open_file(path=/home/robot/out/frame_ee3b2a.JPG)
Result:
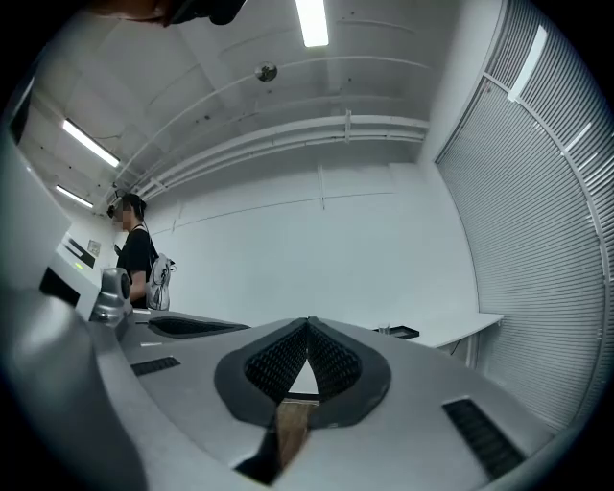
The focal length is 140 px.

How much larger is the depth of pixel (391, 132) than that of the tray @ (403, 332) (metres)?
0.41
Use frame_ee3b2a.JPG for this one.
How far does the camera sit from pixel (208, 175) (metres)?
2.12
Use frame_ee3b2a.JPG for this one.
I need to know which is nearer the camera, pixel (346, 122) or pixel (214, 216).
pixel (346, 122)
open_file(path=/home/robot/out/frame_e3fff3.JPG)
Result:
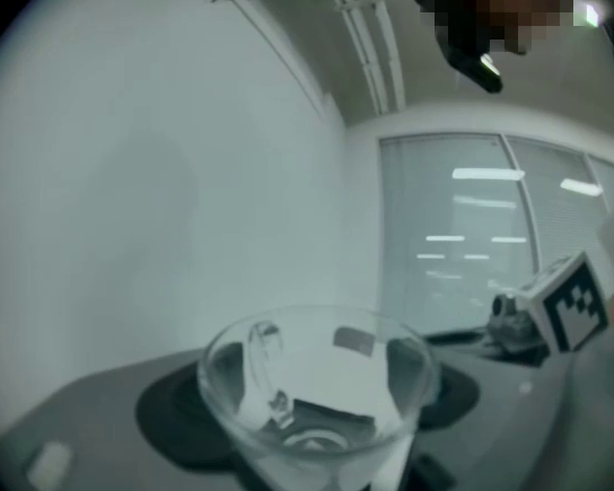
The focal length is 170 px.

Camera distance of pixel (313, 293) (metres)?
0.80
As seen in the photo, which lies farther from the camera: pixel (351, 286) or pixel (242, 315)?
pixel (351, 286)
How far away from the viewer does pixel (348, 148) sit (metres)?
1.39
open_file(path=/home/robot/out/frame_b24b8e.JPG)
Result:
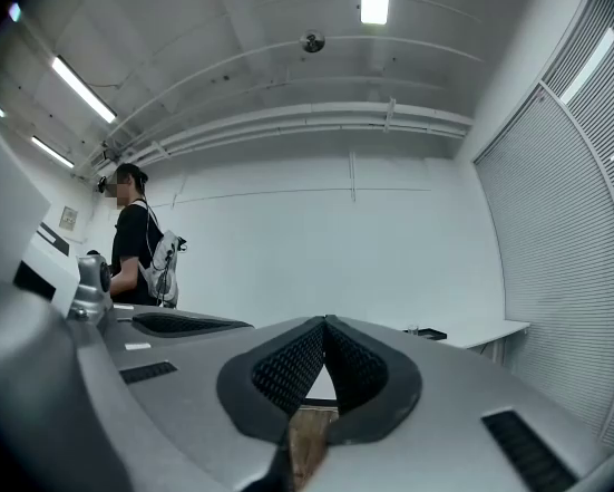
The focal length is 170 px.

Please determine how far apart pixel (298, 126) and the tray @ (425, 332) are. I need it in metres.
2.20
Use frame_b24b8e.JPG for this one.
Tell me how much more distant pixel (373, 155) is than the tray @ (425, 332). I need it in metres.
0.69
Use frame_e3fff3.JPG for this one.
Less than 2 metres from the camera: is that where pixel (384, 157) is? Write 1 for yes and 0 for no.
1
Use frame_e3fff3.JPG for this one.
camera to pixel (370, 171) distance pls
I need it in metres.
1.22
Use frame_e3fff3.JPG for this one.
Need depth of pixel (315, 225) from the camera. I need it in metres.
0.85
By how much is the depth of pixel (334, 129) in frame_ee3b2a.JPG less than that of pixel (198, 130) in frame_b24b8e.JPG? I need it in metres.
0.22
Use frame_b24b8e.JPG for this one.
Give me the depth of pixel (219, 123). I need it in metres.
1.46
